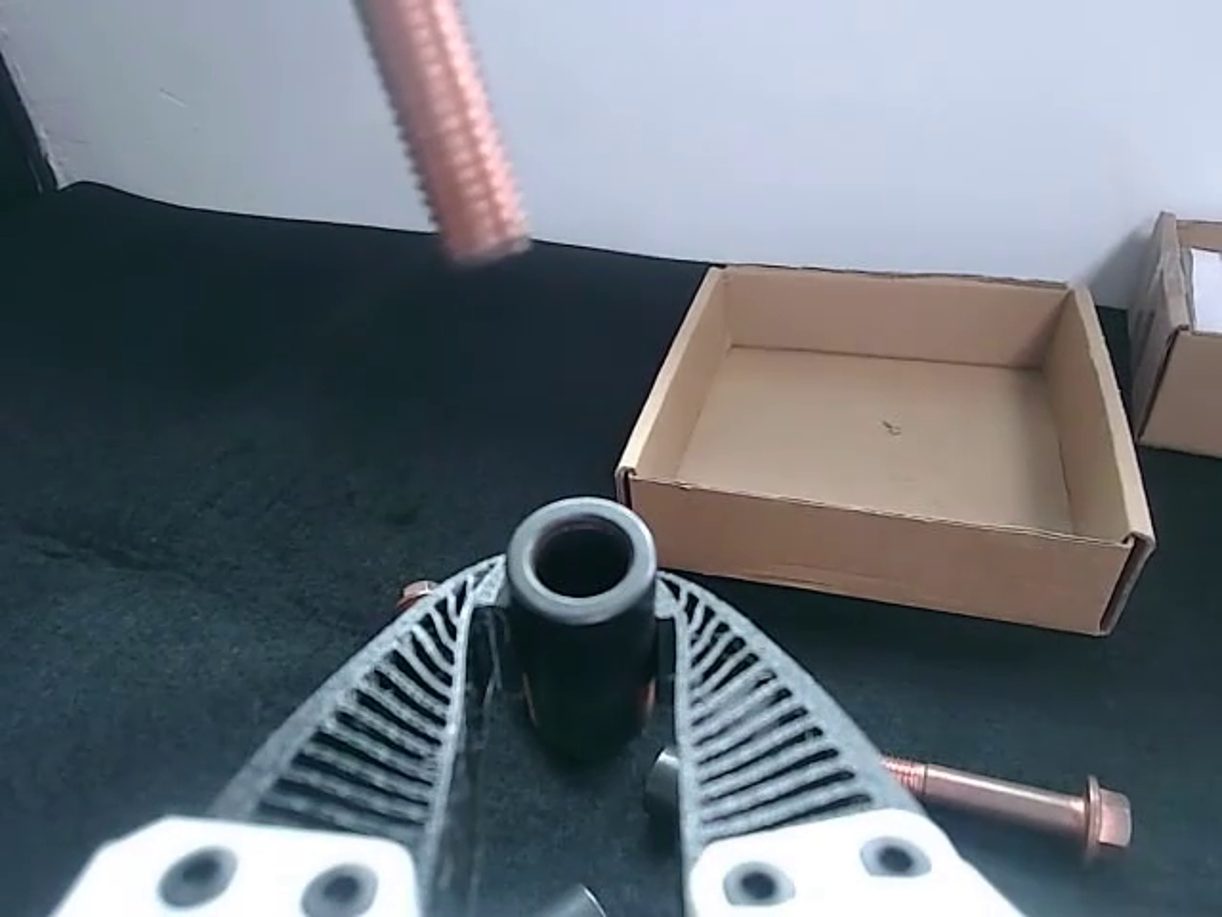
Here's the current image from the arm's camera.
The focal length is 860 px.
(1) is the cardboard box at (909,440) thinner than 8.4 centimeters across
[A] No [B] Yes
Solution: [A] No
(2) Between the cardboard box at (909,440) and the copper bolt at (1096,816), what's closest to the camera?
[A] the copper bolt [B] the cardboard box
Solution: [A] the copper bolt
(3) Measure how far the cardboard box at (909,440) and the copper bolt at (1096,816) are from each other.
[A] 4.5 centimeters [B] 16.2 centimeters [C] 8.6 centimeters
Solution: [B] 16.2 centimeters
